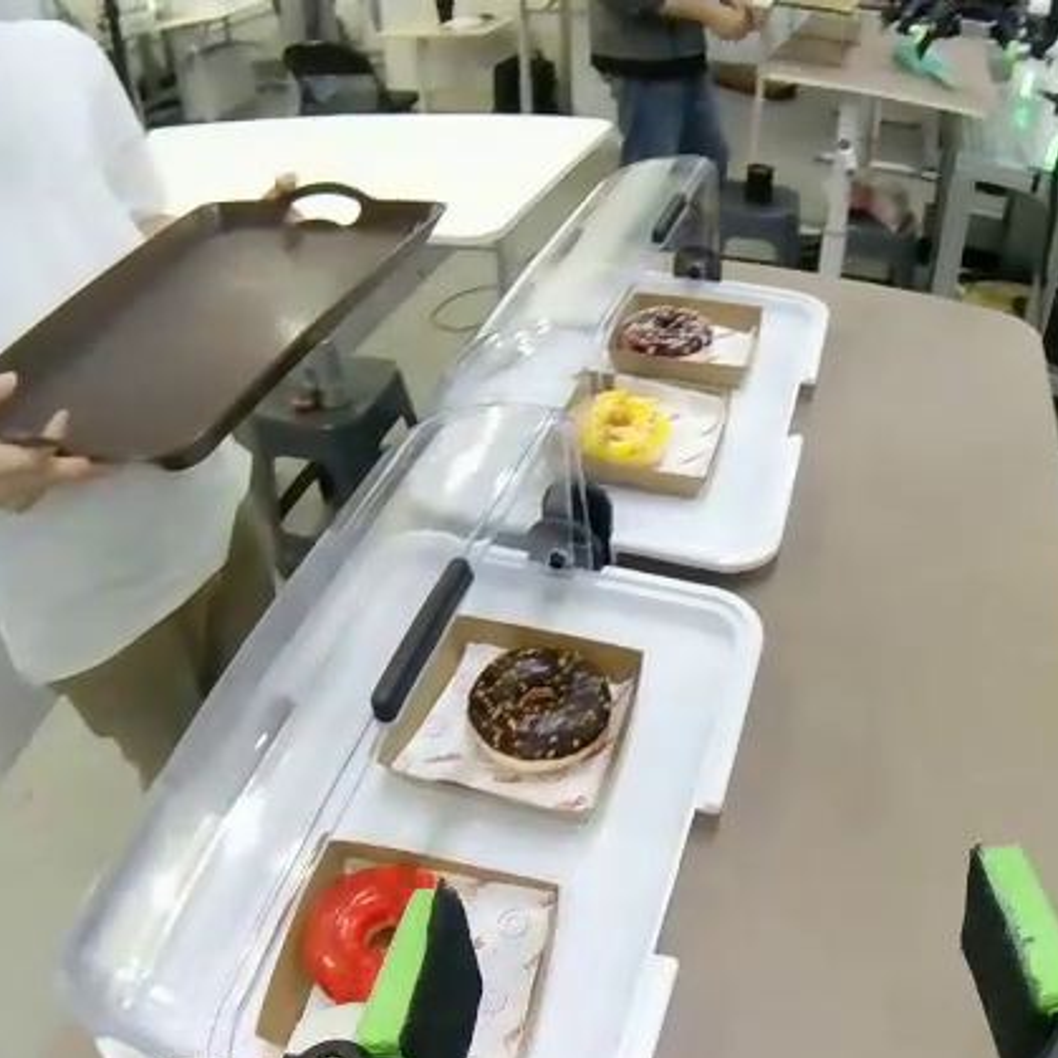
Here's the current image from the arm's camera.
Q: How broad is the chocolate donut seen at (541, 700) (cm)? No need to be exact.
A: 9cm
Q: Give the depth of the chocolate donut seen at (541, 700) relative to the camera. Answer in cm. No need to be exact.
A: 58cm
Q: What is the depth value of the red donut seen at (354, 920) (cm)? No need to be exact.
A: 47cm
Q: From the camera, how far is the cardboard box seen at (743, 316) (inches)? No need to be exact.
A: 37in
